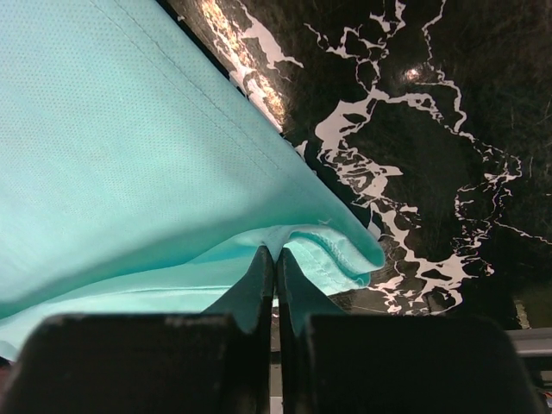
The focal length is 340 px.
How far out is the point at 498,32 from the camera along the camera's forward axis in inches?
3.80

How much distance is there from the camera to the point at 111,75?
12.8cm

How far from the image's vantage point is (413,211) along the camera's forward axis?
0.158 metres

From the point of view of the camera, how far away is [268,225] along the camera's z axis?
0.578 feet

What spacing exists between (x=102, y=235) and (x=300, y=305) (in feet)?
0.589

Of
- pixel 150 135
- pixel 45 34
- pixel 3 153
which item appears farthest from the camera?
pixel 3 153

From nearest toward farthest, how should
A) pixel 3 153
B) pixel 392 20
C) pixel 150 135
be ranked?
pixel 392 20 < pixel 150 135 < pixel 3 153

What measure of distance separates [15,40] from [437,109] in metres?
0.152

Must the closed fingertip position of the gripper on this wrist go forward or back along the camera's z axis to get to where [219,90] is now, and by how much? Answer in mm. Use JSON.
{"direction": "back", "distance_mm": 26}

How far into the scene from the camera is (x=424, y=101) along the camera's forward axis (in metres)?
0.115

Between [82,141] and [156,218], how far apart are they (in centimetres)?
5.5

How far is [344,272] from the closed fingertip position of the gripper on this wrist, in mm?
45

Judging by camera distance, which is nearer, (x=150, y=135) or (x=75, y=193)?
(x=150, y=135)

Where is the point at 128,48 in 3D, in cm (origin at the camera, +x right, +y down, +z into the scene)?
(-5.4, -5.7, 11.8)

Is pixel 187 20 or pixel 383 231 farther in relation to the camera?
pixel 383 231

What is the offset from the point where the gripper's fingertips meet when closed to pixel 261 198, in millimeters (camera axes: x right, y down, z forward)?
(-7, -25, 13)

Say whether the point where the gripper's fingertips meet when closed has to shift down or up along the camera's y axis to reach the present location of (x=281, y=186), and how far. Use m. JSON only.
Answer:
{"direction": "up", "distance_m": 0.030}

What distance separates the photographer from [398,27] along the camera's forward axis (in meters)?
0.099

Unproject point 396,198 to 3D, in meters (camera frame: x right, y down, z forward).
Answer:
(0.053, -0.005, 0.153)

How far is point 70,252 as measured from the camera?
0.789 ft

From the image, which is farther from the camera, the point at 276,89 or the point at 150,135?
the point at 150,135

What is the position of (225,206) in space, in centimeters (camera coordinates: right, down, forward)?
(-2.7, -0.2, 17.1)

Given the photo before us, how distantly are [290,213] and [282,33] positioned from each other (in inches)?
3.30

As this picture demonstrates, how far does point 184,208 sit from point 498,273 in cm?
17.6

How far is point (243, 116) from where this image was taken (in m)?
0.130

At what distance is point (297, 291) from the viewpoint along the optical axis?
9.4 centimetres

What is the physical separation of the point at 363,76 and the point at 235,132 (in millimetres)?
53
